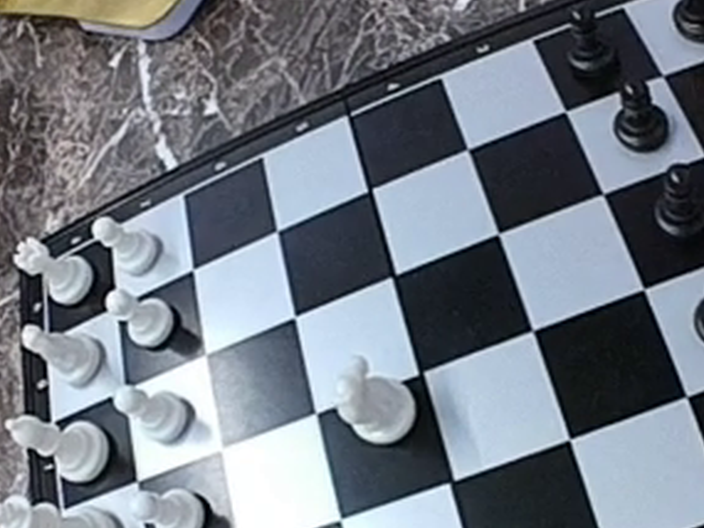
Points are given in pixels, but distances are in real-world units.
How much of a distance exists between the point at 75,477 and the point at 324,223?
11.2 centimetres

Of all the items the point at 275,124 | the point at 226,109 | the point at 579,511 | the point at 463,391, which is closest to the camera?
the point at 579,511

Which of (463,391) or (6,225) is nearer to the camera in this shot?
(463,391)

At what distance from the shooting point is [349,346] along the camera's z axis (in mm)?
240

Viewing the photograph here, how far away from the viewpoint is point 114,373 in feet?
0.888

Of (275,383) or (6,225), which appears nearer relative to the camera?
(275,383)

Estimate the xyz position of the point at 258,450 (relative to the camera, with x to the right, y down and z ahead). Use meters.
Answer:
(-0.027, 0.053, 0.238)

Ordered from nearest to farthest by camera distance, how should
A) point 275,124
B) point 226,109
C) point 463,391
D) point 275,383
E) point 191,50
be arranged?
point 463,391, point 275,383, point 275,124, point 226,109, point 191,50

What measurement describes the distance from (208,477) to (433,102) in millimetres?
134

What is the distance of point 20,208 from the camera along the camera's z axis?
0.352 meters

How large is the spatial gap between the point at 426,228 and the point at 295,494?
8.5 centimetres

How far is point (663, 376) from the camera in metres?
0.202

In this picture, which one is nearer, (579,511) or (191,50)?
(579,511)

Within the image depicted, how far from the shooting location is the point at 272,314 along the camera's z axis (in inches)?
10.05

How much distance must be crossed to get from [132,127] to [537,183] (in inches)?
7.11

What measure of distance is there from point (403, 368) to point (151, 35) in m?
0.205

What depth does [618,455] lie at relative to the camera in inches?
7.78

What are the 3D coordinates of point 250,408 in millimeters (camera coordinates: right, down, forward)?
(-30, 42, 245)

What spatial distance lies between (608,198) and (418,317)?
0.063 m

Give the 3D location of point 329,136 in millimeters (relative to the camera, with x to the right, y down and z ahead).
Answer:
(-7, -42, 276)

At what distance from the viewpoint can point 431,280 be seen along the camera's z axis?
0.239m

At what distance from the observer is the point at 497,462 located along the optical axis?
0.686 ft

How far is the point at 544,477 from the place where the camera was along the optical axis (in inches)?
7.98
